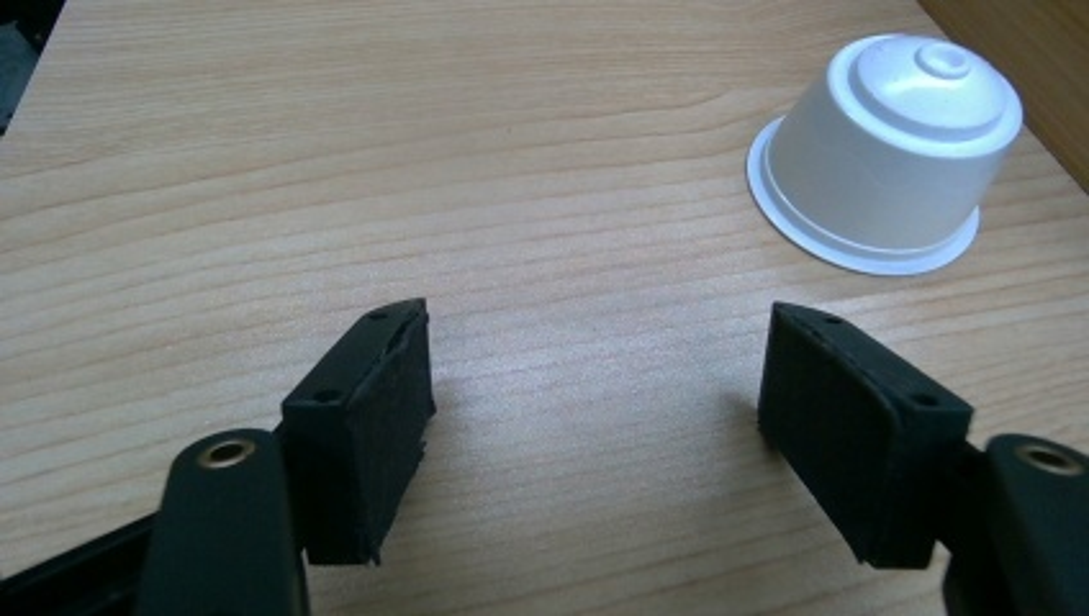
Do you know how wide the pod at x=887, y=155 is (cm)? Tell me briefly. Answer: Looks like 4.2 centimeters.
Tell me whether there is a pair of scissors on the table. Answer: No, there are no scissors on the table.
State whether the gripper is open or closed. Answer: Open
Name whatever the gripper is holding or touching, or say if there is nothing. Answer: Nothing
